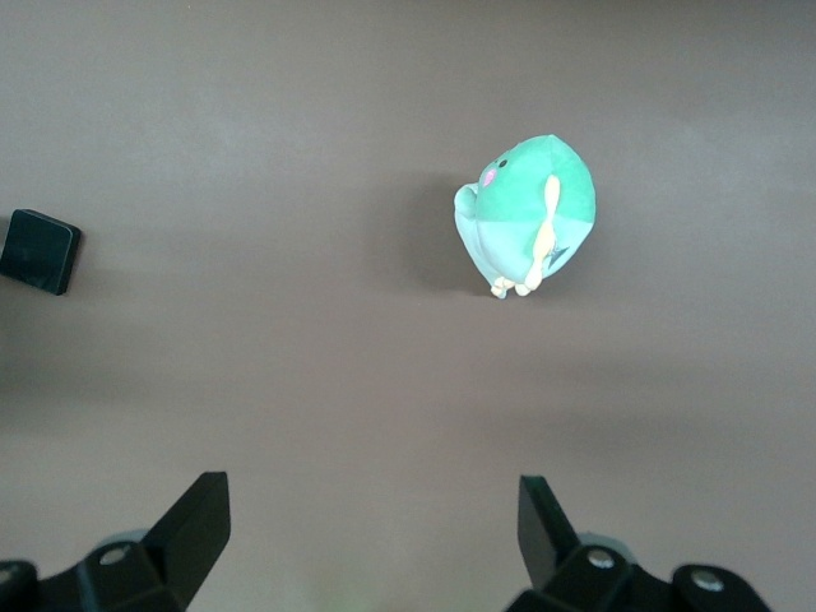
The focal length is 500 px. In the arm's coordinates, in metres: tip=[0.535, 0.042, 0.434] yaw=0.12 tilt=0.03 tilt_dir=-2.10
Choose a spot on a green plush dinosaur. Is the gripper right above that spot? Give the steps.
Green plush dinosaur: at (525, 217)
Where the gripper would land: (404, 308)
Offset right in the image ≈ 0.106 m
Offset up in the image ≈ 0.099 m
Image right, in the arm's axes = (cos(yaw), sin(yaw)) = (cos(0.12), sin(0.12)) = (0.993, 0.120)
Image up, in the arm's axes = (-sin(yaw), cos(yaw)) = (-0.120, 0.993)
Move = offset right × image right + offset up × image up = 0.106 × (0.993, 0.120) + 0.099 × (-0.120, 0.993) = (0.093, 0.111) m
New position = tip + move = (0.535, 0.042) + (0.093, 0.111) = (0.628, 0.153) m
Length of the move = √(0.093² + 0.111²) = 0.145 m
Lined up (within 0.02 m)? 0.145 ≥ 0.02, so no
